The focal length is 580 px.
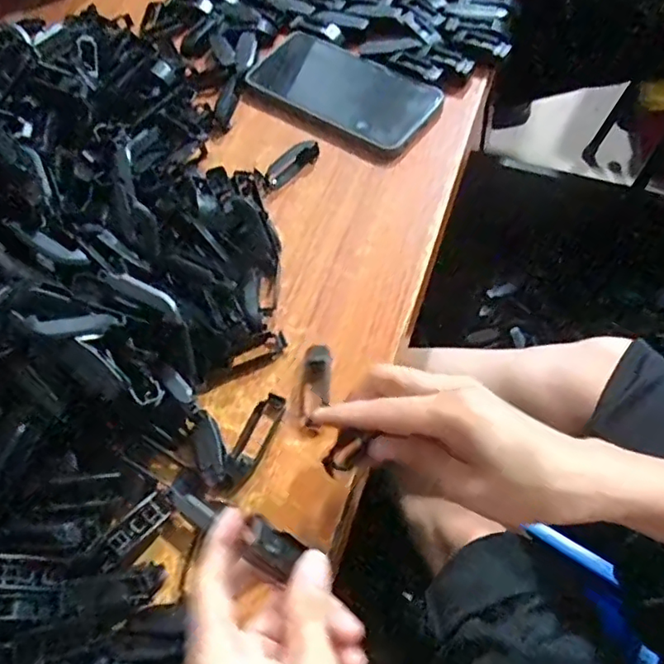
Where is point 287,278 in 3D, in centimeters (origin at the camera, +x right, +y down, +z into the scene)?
(-3.2, -3.8, 41.8)

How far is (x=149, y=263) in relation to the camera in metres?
0.376

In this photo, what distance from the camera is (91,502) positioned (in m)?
0.325

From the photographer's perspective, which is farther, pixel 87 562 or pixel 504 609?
pixel 504 609

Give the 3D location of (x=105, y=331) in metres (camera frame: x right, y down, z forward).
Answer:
(-0.129, 0.000, 0.333)

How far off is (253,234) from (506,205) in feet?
1.732

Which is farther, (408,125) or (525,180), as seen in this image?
(525,180)

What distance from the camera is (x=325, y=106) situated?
1.594ft

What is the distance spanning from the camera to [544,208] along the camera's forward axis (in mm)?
813

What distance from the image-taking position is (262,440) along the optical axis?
36.0 cm

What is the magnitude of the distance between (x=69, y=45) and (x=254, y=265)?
279 millimetres

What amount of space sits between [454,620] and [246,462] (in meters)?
0.210

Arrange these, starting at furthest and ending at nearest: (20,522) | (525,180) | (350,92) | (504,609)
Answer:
1. (525,180)
2. (350,92)
3. (504,609)
4. (20,522)

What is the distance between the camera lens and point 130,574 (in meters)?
0.315

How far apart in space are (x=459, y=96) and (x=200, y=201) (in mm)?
233

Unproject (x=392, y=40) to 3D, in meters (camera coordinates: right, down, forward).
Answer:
(0.052, -0.251, 0.504)

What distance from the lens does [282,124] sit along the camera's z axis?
49.1 centimetres

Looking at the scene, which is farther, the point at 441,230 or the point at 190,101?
the point at 190,101

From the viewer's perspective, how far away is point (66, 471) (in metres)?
0.325

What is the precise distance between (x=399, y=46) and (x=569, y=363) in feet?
0.981

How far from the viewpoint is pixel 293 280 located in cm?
41.7

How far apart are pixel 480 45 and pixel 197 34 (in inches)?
10.33

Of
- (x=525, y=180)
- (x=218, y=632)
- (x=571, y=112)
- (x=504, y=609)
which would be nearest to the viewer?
(x=218, y=632)
